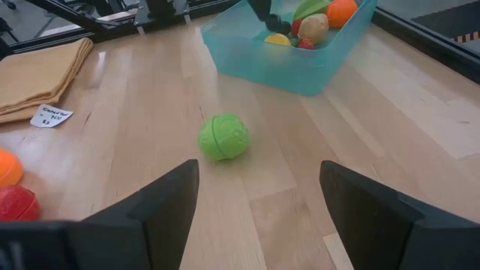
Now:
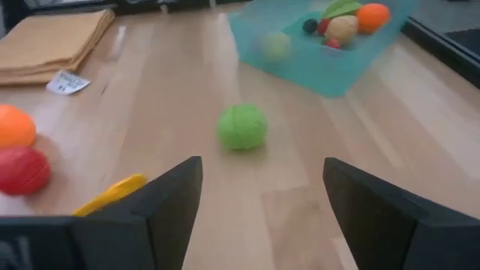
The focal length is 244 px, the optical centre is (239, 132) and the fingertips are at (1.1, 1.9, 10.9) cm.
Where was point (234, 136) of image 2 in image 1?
[216, 147]
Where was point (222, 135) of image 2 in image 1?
[204, 147]
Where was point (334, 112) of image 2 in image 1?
[313, 109]
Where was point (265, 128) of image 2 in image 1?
[246, 135]
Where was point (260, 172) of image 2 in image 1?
[246, 180]
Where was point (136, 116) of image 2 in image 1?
[120, 140]
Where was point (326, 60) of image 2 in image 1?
[298, 61]
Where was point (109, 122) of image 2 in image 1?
[94, 150]
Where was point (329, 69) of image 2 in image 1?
[303, 69]
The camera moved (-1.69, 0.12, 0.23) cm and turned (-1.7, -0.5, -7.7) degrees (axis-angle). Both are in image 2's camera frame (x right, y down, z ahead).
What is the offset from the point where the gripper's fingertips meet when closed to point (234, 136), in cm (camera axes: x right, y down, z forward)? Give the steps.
Match in image 1: (216, 147)
Lens distortion: small
Corrected for the turn = (216, 147) rotated by (1.7, 0.5, 7.7) degrees = (217, 137)
Parallax in x = 217 − 234 = -17 px
Pixels from centre = 217 − 239 = -22 px
Depth = (focal length × move right − pixels from centre × move ahead) ÷ parallax = (244 × (-1.69) − (-22) × 0.23) ÷ (-17) = (-412.36 − (-5.06)) ÷ (-17) = -407.3 ÷ (-17) = 24.0 cm
Right of the camera = (x − centre x) × depth ÷ focal length = (234 − 239) × 24.0 ÷ 244 = -0.5 cm
Down from the camera = (y − centre y) × depth ÷ focal length = (136 − 132) × 24.0 ÷ 244 = 0.4 cm
From the fingertips = (right, down, depth) − fingertips = (-0.5, 0.4, 24.0) − (1.1, 1.9, 10.9) = (-1.6, -1.5, 13.1) cm
Between the fingers? no
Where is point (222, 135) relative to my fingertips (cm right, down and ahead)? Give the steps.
Match in image 1: (204, 147)
Lens distortion: small
Corrected for the turn = (204, 147) rotated by (1.7, 0.5, 7.7) degrees = (205, 135)
Parallax in x = 205 − 222 = -17 px
Pixels from centre = 205 − 239 = -34 px
Depth = (focal length × move right − pixels from centre × move ahead) ÷ parallax = (244 × (-1.69) − (-34) × 0.23) ÷ (-17) = (-412.36 − (-7.82)) ÷ (-17) = -404.54 ÷ (-17) = 23.8 cm
Right of the camera = (x − centre x) × depth ÷ focal length = (222 − 239) × 23.8 ÷ 244 = -1.7 cm
Down from the camera = (y − centre y) × depth ÷ focal length = (135 − 132) × 23.8 ÷ 244 = 0.3 cm
From the fingertips = (right, down, depth) − fingertips = (-1.7, 0.3, 23.8) − (1.1, 1.9, 10.9) = (-2.8, -1.6, 12.9) cm
Between the fingers? no
